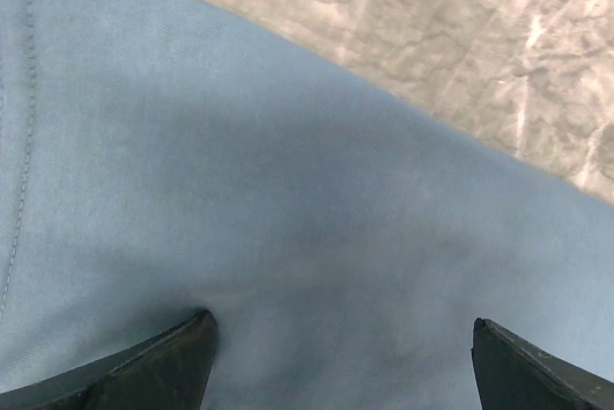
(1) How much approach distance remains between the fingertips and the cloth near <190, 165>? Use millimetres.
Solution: 32
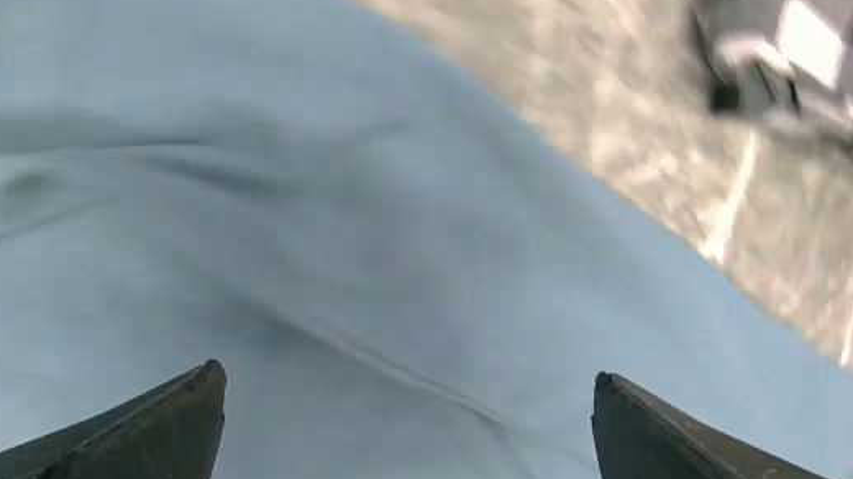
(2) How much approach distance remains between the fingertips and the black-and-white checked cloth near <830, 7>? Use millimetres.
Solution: 178
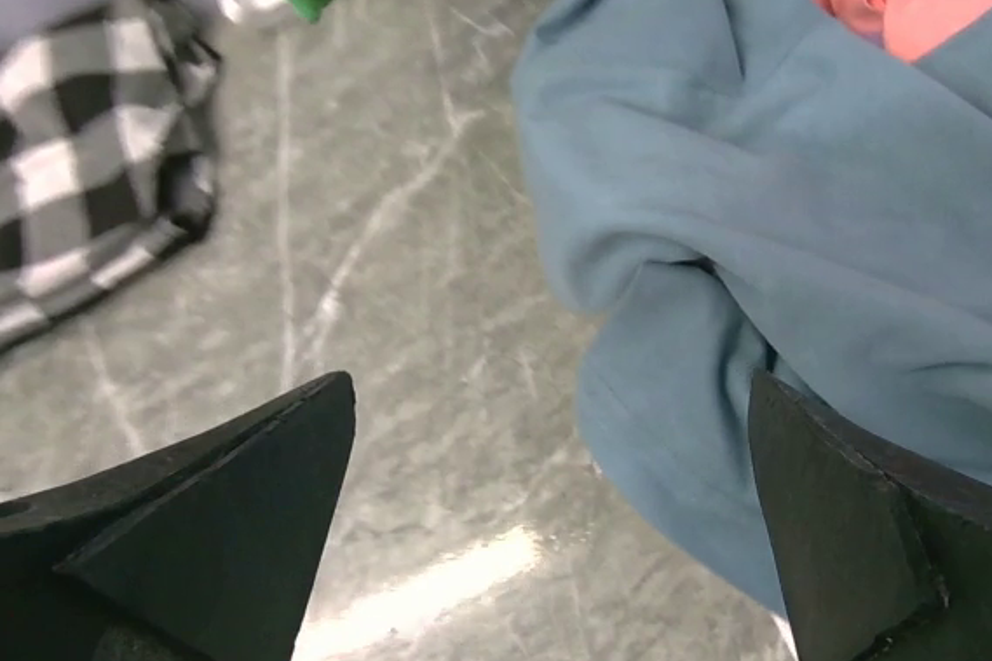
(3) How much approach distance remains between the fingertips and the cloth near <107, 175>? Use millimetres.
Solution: 253
